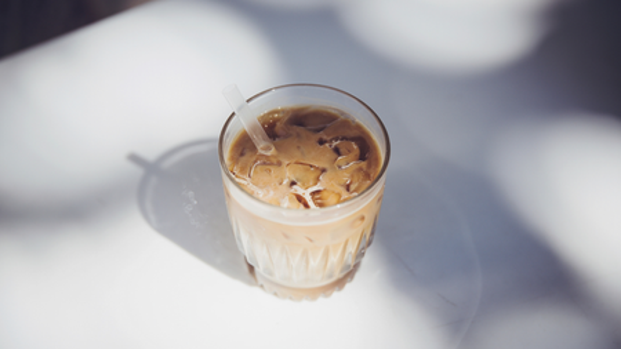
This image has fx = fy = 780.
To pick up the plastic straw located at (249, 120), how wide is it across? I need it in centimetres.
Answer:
around 0.8 centimetres
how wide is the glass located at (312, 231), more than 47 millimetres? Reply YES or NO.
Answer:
YES
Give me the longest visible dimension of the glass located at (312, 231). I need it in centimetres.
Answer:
around 11.0 centimetres
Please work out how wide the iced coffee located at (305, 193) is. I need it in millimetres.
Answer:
around 80 millimetres
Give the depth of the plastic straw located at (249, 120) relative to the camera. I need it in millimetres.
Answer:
around 401 millimetres
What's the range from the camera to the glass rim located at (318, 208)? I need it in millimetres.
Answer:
around 364 millimetres
